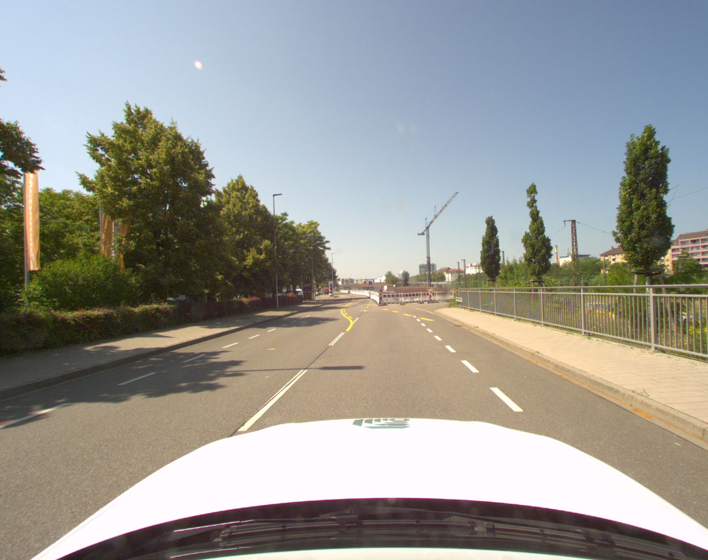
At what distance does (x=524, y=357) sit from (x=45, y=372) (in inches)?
384

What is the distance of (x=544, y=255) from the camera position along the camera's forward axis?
51.8 ft

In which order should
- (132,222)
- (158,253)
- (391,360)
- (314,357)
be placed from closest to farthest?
(391,360)
(314,357)
(132,222)
(158,253)

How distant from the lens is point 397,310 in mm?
24721

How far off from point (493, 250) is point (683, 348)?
59.8ft

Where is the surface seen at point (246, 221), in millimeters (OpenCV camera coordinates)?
(-8939, -4876, 30183)

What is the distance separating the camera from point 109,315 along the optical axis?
12478 millimetres

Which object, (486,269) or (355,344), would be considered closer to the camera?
(355,344)

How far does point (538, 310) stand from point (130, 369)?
39.5ft

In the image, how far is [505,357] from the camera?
7.20 meters

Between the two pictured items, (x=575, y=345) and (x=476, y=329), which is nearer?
(x=575, y=345)

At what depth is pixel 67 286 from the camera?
1379 cm

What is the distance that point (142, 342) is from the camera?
36.9ft

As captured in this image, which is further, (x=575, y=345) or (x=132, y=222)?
(x=132, y=222)

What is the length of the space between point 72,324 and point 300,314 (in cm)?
1498

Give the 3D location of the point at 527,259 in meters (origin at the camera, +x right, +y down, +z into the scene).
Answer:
(8.44, -0.98, 16.31)

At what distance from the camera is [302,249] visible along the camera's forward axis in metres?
51.9

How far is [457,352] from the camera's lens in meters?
8.09

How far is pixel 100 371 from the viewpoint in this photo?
8007 mm

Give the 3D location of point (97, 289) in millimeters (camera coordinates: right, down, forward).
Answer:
(-9870, 365, 14221)

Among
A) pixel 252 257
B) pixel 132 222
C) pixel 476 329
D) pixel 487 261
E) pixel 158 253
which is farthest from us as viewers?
pixel 252 257

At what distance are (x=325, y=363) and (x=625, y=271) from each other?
10.0 metres

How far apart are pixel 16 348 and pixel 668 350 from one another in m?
15.1
